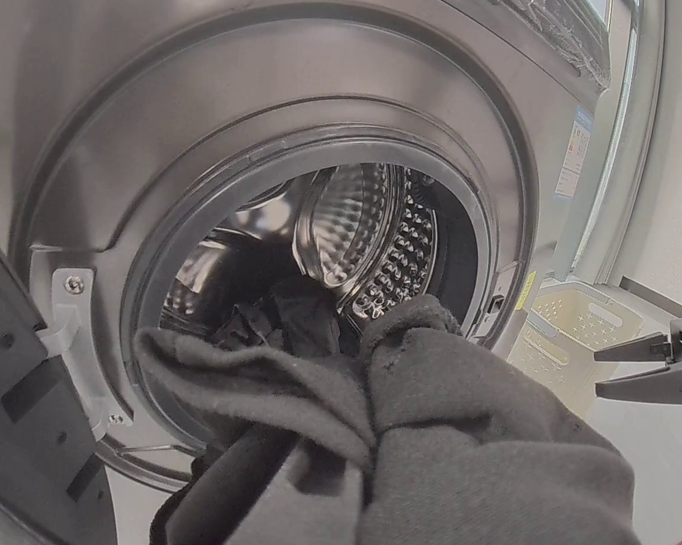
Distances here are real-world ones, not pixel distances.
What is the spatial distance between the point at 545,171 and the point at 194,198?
30.6 centimetres

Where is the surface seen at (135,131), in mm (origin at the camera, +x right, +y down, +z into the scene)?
(-97, -61, 117)

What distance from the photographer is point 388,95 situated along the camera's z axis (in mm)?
159

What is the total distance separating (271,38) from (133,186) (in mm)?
98

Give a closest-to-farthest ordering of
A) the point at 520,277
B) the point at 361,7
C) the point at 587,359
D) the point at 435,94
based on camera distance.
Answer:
the point at 361,7 → the point at 435,94 → the point at 520,277 → the point at 587,359

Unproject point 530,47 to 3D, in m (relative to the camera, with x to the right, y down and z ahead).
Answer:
(0.149, -0.173, 0.171)

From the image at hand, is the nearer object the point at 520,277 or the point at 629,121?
the point at 520,277

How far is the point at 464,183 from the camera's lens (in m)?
0.217

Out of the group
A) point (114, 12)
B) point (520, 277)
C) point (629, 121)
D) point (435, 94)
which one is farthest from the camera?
point (629, 121)

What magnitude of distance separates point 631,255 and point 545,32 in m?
2.350

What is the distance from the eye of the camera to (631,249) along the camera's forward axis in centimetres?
159.4

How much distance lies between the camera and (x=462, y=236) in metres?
0.270

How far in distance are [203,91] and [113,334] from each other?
14.3cm

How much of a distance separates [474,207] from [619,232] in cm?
211.0

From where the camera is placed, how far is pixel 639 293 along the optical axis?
1.591 m

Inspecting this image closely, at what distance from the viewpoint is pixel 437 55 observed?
153 mm

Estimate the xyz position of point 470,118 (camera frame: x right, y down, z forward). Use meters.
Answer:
(0.093, -0.110, 0.190)

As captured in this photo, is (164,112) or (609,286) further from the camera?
(609,286)

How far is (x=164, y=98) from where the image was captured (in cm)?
11.4

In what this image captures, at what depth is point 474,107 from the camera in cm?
18.6

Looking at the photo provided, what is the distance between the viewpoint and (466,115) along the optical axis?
18.8cm

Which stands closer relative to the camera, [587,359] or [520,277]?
[520,277]

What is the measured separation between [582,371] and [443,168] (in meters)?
0.547
